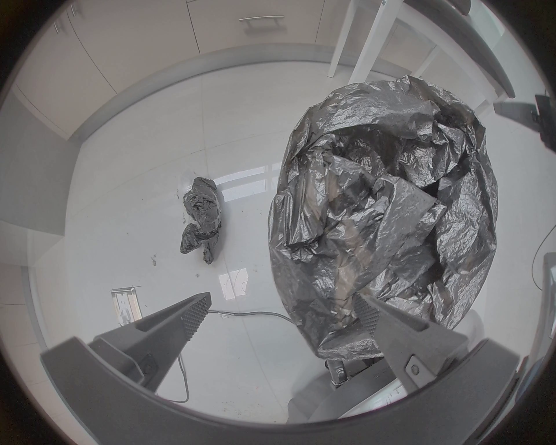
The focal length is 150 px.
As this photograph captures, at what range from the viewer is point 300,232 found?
3.40 inches

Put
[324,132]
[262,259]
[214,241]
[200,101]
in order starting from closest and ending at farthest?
1. [324,132]
2. [214,241]
3. [262,259]
4. [200,101]

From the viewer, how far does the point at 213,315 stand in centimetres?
29.2

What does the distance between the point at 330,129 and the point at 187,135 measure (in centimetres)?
46.5

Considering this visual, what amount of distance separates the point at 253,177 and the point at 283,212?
296 mm

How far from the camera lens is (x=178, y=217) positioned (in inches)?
12.87

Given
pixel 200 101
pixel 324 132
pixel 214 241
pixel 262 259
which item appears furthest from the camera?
pixel 200 101

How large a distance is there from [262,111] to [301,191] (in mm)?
455

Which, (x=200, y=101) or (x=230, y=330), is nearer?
(x=230, y=330)

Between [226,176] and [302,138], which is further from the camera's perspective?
[226,176]

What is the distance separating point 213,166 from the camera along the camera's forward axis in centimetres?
35.6

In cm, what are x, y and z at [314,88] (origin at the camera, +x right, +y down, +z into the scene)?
(13.7, -50.6, 43.9)

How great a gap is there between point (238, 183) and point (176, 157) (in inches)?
8.30

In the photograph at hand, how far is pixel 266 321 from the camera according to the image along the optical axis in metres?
0.298

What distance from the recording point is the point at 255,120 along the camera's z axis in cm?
39.0

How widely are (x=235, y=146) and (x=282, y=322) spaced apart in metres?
0.455

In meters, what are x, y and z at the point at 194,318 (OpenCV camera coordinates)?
(-0.049, 0.055, 0.070)

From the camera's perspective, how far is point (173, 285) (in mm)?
296

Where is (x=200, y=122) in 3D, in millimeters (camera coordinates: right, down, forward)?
(-244, -313, 381)

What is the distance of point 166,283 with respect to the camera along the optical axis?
296 millimetres

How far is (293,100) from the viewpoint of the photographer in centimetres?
41.7

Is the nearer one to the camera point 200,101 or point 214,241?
point 214,241

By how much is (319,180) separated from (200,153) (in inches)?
15.79
